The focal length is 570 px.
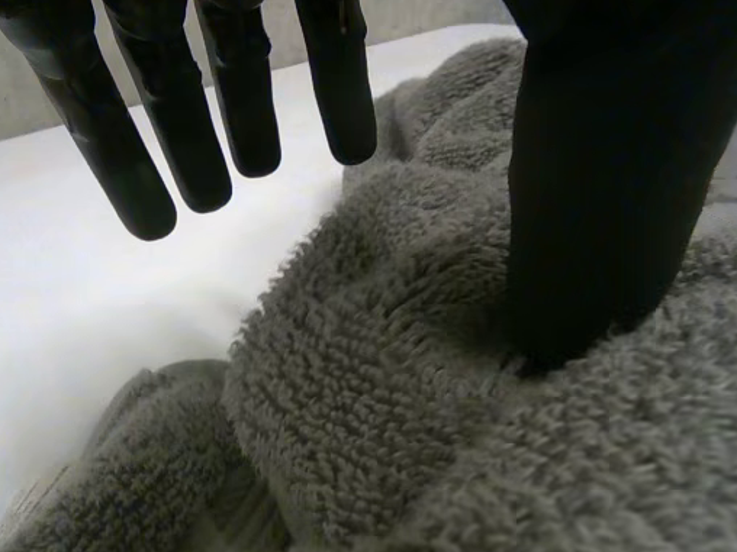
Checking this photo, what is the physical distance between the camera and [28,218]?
403mm

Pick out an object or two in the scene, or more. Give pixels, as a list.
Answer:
- towel [449, 442]

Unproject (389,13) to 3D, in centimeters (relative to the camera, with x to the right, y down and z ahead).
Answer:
(3.0, -38.5, 84.1)

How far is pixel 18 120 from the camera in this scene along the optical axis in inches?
22.07

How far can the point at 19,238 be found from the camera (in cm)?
37.7

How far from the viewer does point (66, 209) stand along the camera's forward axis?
0.413 metres

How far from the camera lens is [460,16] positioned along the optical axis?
36.96 inches

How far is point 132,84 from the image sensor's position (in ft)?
2.041

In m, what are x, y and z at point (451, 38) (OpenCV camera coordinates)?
(0.121, -0.348, 0.844)

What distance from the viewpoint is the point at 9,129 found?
55.6cm

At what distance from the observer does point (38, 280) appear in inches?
13.02
